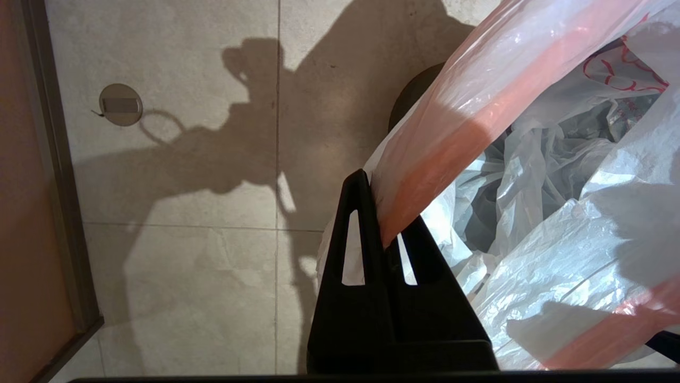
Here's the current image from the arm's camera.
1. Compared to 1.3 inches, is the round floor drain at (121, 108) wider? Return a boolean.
True
